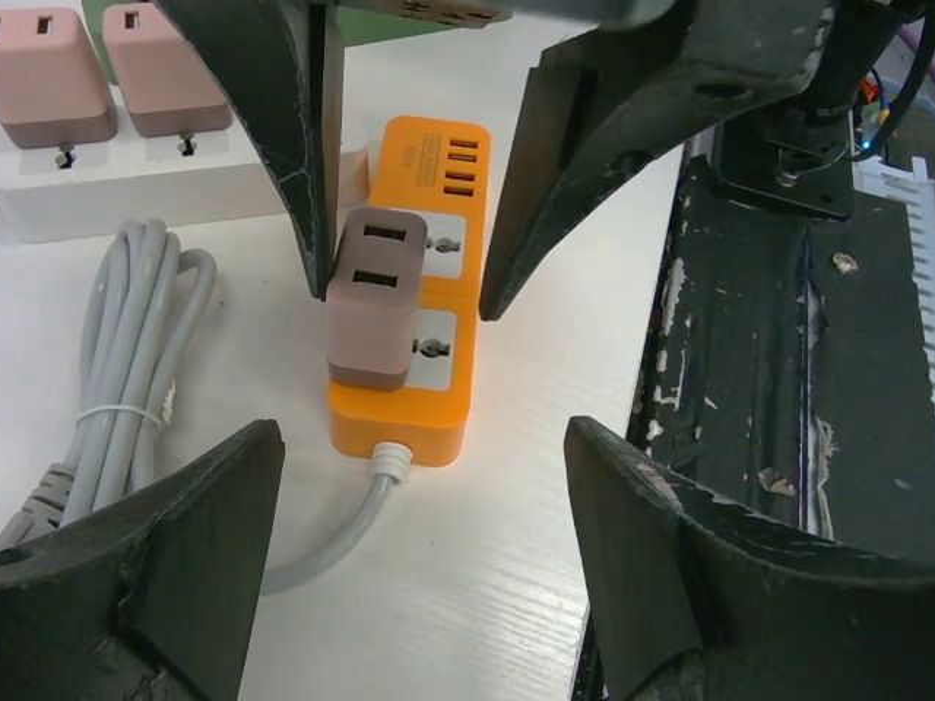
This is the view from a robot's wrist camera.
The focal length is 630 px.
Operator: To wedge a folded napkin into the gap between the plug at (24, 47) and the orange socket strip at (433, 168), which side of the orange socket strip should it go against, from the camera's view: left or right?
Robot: Left.
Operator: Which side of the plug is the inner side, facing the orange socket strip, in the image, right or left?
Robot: Right.
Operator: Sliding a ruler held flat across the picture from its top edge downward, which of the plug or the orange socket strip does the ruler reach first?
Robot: The plug.
